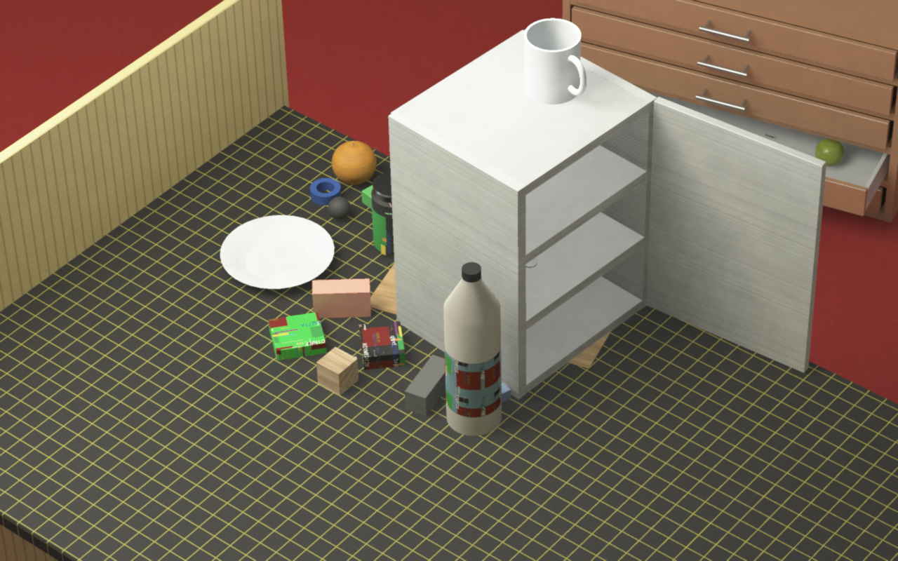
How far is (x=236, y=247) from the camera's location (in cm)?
471.0

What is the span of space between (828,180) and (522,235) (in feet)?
5.239

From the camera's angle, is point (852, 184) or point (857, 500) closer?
point (857, 500)

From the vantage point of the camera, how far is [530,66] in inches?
168.80

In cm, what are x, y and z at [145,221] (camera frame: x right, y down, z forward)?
(-52.7, -10.3, 479.1)

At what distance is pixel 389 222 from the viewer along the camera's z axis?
464.7 centimetres

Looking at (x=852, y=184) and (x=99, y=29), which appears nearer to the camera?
(x=852, y=184)

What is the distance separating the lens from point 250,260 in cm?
469.9

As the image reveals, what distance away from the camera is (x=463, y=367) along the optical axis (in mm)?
4276

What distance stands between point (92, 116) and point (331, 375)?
613mm

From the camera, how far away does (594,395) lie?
4.435 meters

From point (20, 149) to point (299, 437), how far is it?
2.173 ft

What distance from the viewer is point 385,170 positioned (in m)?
4.885

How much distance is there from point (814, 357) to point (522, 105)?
4.632 ft

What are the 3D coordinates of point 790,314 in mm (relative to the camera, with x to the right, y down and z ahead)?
(545, 54, 4404)

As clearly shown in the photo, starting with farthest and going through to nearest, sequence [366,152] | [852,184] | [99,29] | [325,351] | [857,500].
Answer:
[99,29]
[852,184]
[366,152]
[325,351]
[857,500]

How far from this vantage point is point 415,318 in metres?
4.531
